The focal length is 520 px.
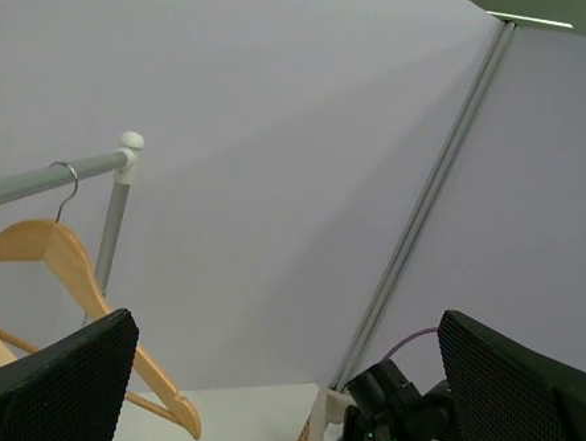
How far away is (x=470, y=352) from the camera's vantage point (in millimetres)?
122

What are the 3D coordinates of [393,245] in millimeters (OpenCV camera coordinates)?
(239, 61, 1225)

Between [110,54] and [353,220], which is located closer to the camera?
[110,54]

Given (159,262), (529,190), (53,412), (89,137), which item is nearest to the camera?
(53,412)

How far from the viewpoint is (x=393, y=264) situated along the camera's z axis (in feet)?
4.05

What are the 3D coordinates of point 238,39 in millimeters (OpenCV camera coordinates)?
(-85, -281, 824)

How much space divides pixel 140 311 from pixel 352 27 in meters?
0.63

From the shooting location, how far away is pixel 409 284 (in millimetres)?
1218

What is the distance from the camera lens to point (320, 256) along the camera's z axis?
3.668ft

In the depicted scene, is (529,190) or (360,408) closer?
(360,408)

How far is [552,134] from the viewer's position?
1.00 m

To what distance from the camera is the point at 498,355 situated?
10.6cm

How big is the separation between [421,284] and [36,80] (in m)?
0.87

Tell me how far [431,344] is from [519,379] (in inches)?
43.71

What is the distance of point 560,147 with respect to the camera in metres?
0.99

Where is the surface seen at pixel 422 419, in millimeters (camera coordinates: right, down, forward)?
(153, 234, 590)

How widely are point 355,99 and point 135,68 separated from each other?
413 mm

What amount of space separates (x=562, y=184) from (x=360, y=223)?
1.321 feet

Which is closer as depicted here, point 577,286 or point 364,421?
point 364,421

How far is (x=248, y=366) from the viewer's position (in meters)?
1.14

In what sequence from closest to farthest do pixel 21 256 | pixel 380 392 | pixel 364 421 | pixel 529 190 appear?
pixel 21 256 < pixel 380 392 < pixel 364 421 < pixel 529 190

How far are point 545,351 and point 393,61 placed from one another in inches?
24.23

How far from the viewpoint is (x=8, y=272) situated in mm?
788
